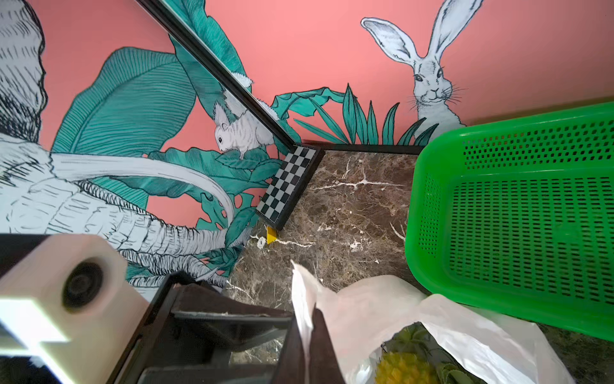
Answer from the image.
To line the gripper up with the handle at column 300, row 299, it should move 0.1 inches to the left and 0.3 inches up.
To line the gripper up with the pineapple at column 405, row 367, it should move 5.4 inches to the right and 9.3 inches down.
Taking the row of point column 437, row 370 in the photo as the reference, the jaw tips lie above it.
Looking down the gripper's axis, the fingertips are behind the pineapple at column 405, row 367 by 4.1 inches.
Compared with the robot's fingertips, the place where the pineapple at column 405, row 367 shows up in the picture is lower.
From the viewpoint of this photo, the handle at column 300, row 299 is 3.7 inches away.
